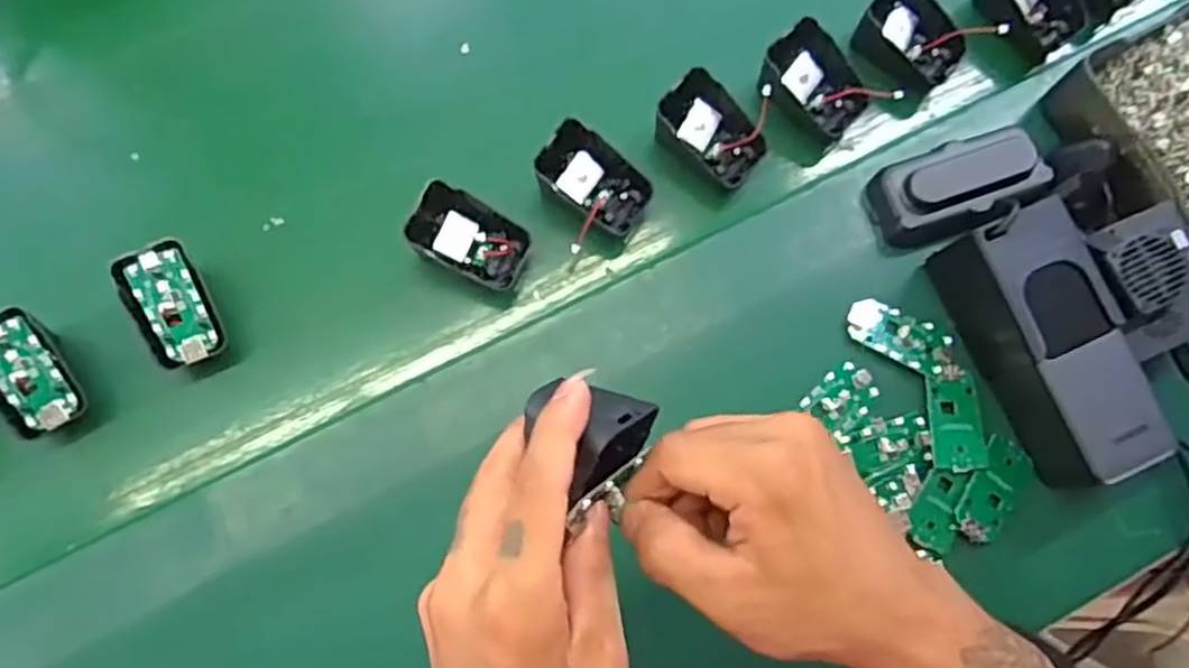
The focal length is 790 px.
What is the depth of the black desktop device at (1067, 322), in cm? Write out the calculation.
Edge pixels: (998, 225), (1125, 479)
True size ≈ 16.2 cm
Size in the image = sqrt((1125 - 998)^2 + (479 - 225)^2) = 284 px
Depth = focal length * true size / size in the image = 790 * 16.2 / 284 = 45.1 cm
